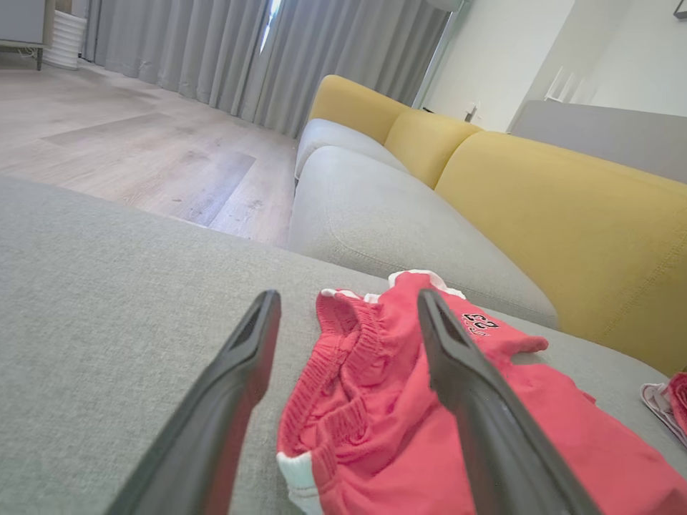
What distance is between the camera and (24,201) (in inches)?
12.10

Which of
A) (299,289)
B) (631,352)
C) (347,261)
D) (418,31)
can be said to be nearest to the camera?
(299,289)

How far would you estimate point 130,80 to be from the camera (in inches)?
116.03

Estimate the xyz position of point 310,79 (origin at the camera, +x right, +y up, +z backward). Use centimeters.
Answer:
(-30.5, 163.4, -326.4)

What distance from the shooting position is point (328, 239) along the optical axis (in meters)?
0.640

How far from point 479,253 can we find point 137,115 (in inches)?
84.54

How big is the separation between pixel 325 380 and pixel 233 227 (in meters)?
1.137

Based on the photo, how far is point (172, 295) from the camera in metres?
0.257

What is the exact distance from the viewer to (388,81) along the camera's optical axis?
333.1cm

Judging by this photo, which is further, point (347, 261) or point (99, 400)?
point (347, 261)

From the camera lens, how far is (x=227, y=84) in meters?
3.222

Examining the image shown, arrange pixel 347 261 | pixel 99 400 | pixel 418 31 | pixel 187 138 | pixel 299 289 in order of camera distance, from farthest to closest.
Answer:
pixel 418 31 > pixel 187 138 > pixel 347 261 > pixel 299 289 > pixel 99 400

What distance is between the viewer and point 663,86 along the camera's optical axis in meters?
1.322

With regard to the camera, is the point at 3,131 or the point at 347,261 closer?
the point at 347,261

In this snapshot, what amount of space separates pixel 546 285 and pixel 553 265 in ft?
0.170

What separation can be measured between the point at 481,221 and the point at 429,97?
223.3cm

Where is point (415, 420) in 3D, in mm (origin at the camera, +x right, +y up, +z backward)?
(44, -100, -208)

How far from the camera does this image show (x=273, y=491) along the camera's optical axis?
0.161 metres

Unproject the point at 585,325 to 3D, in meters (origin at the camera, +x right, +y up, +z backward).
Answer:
(0.528, -0.149, -0.743)

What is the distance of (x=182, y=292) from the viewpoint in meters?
0.265

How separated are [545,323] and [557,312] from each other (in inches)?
4.54

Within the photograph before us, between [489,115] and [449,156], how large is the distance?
562 millimetres

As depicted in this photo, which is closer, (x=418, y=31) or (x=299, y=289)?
(x=299, y=289)
